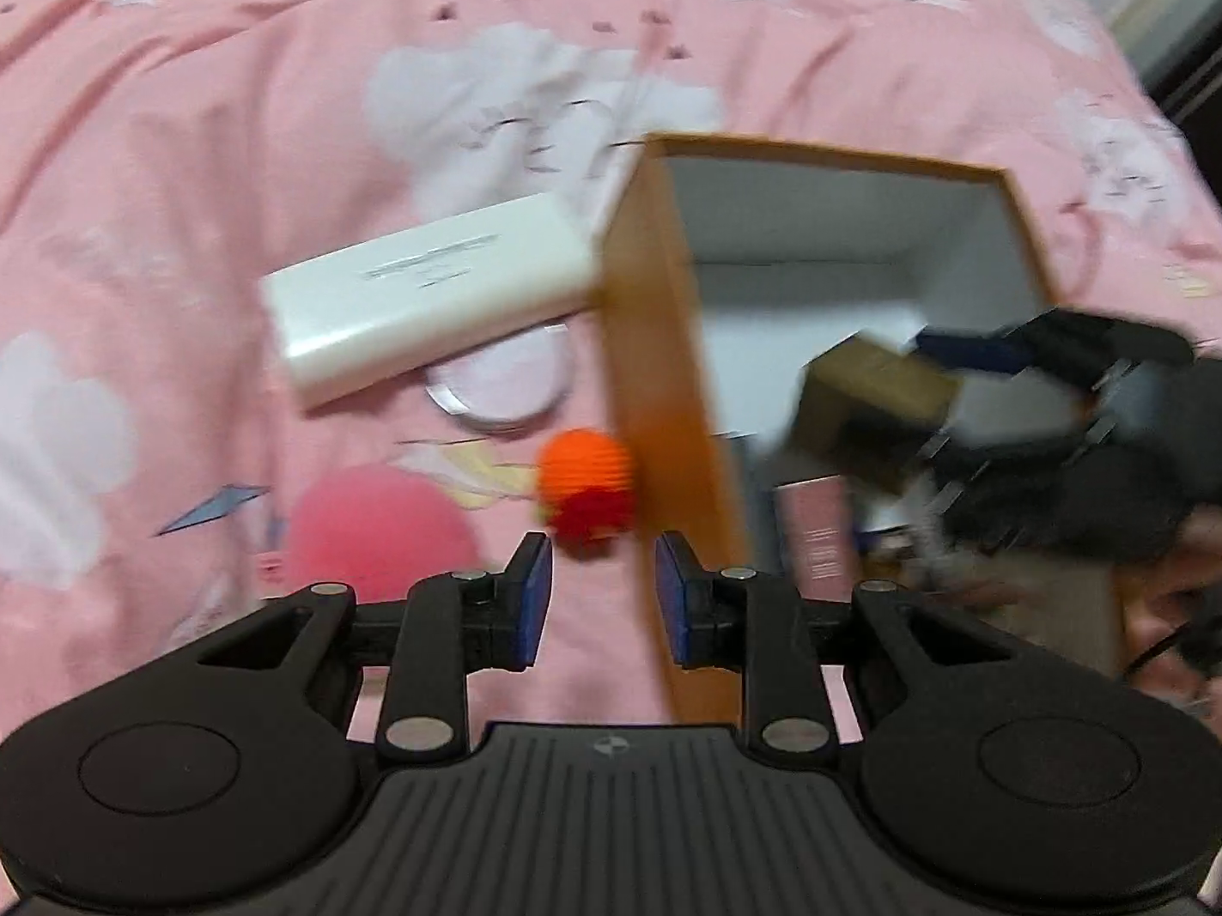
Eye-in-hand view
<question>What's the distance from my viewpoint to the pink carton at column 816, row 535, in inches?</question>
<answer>Roughly 9.2 inches.</answer>
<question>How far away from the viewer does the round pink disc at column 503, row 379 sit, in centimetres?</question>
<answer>Estimated at 30.9 centimetres.</answer>
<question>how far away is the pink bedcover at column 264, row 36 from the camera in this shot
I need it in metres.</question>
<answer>Maybe 0.270 metres.</answer>
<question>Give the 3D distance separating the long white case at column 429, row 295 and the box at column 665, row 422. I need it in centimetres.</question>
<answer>Looks like 12.3 centimetres.</answer>
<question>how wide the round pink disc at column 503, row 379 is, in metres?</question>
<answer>0.045 metres, roughly.</answer>
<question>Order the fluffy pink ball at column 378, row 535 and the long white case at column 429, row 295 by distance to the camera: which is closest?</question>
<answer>The fluffy pink ball, it seems.</answer>
